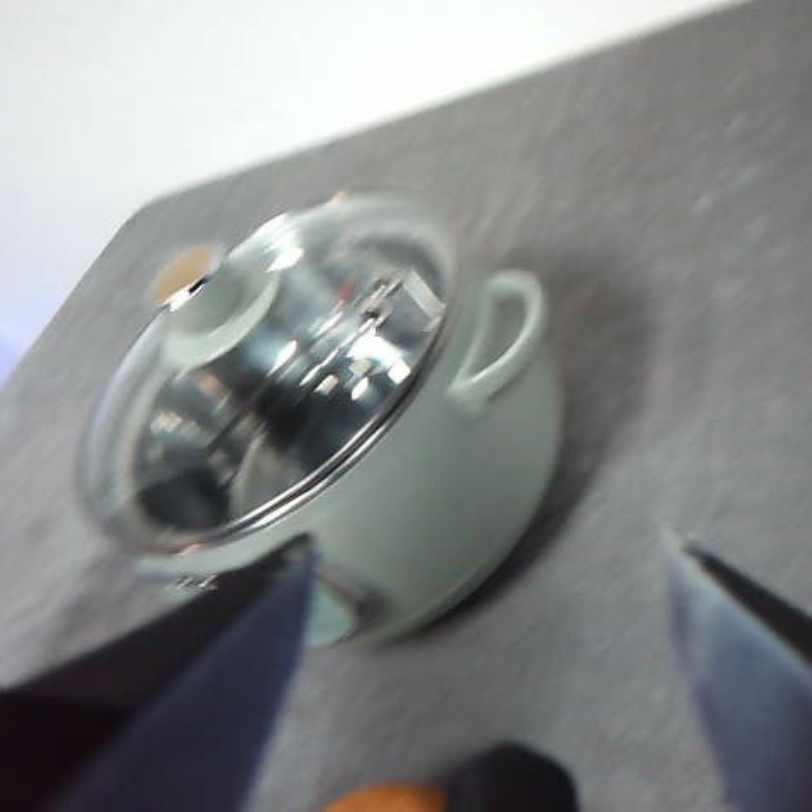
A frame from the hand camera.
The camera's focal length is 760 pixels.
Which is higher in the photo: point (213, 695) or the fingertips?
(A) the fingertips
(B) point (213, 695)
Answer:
(A)
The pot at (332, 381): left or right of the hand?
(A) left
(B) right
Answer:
(A)
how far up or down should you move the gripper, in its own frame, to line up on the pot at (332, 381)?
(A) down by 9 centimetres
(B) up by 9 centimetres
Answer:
(A)
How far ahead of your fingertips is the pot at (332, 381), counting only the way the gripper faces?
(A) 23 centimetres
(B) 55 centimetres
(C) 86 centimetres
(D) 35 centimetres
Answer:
(D)
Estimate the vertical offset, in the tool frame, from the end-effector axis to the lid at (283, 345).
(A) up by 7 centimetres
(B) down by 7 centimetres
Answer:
(B)
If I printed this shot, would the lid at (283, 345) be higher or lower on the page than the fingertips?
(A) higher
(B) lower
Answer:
(A)
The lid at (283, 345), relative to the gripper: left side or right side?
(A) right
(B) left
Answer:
(B)
